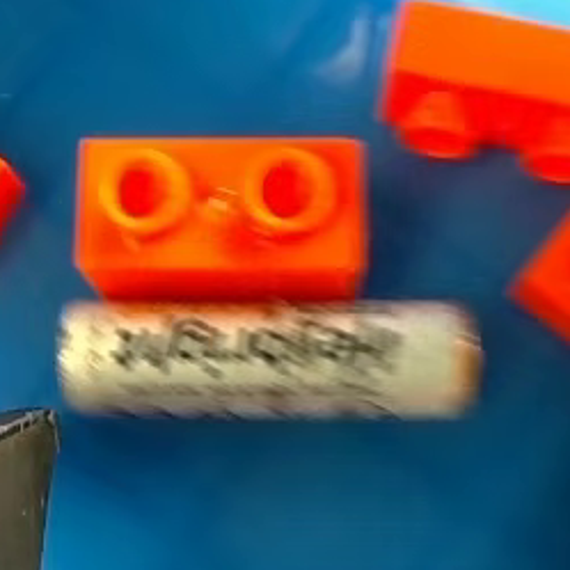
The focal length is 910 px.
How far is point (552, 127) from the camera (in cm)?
10.9
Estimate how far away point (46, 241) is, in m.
0.120
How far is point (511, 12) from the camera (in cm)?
12.0
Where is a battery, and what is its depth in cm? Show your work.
Position in the image: (390, 360)
Edge pixels: (58, 360), (481, 360)
Size in the image = 481 - 58 = 423 px
Physical size ≈ 5.0 cm
Distance = focal length * physical size / size in the image = 910 * 5.0 / 423 = 10.8 cm
